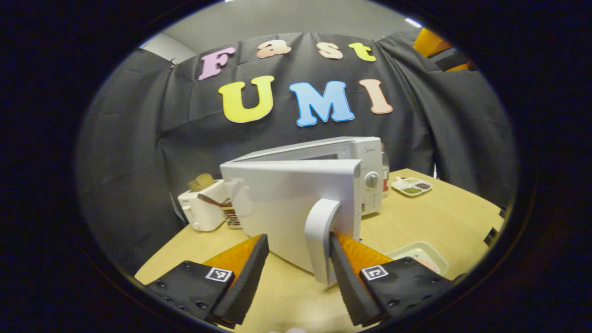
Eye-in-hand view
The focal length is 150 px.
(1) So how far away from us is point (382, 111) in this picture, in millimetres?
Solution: ~778 millimetres
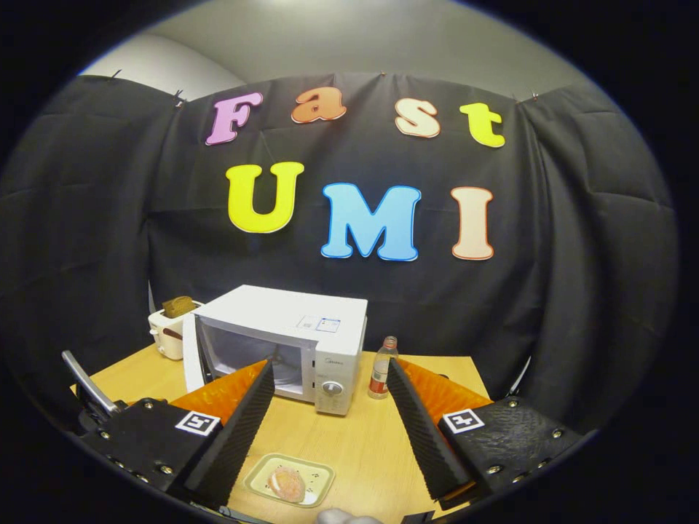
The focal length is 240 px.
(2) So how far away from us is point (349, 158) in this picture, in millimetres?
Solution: ~768 millimetres
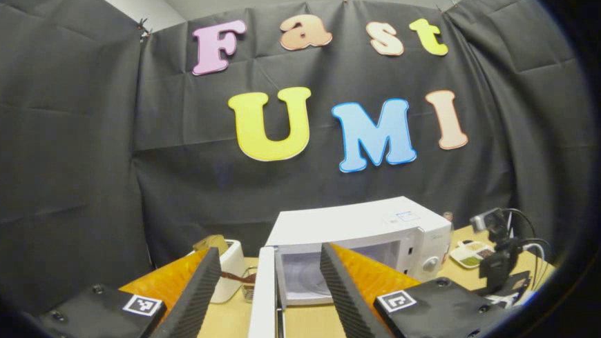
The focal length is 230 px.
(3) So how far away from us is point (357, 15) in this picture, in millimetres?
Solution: ~900 millimetres
